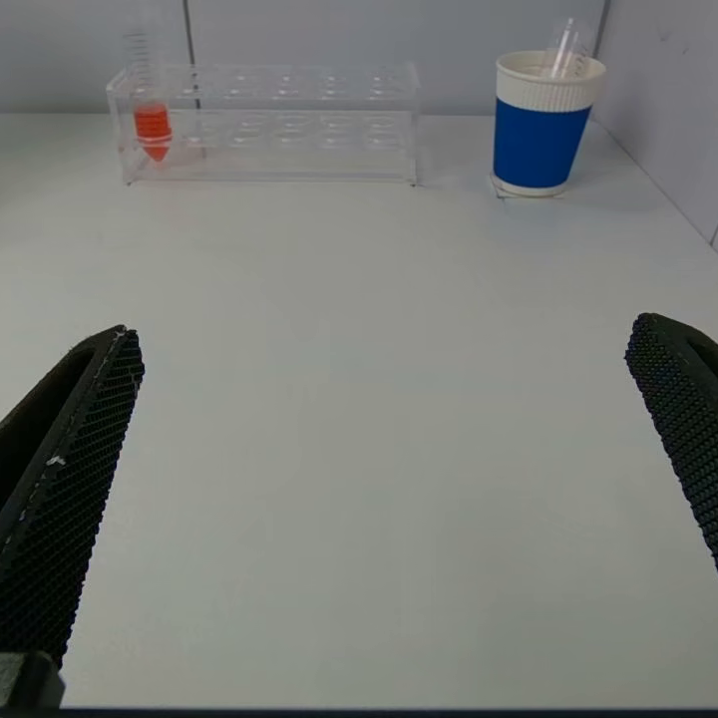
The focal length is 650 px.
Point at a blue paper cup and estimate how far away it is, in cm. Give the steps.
Pixel: (544, 106)
Edge pixels: (496, 121), (584, 125)
Size in pixels = sqrt((584 - 496)^2 + (125 - 121)^2) = 88 px
Actual size ≈ 6.3 cm
Depth = focal length * actual size / size in pixels = 650 * 6.3 / 88 = 46.5 cm
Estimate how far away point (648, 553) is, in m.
0.252
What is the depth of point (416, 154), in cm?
57.2
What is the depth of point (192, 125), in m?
0.561
